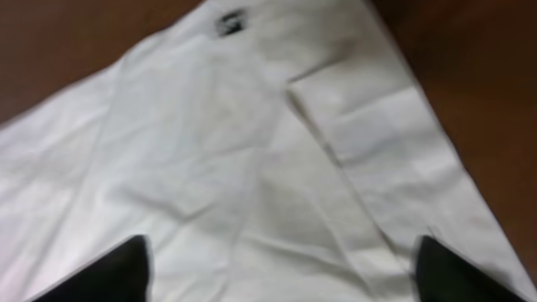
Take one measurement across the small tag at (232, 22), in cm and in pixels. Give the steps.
Actual span: about 2.3 cm
Opposite edges: (217, 30), (245, 16)
Span in pixels = sqrt((245 - 217)^2 + (30 - 16)^2) = 31 px
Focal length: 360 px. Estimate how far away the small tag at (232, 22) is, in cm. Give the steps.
Depth = focal length * actual span / span in pixels = 360 * 2.3 / 31 = 26.7 cm
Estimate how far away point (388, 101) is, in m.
0.223
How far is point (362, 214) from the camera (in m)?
0.225
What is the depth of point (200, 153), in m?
0.259
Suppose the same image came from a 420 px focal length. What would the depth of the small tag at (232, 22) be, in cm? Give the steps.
Depth = focal length * actual span / span in pixels = 420 * 2.3 / 31 = 31.2 cm
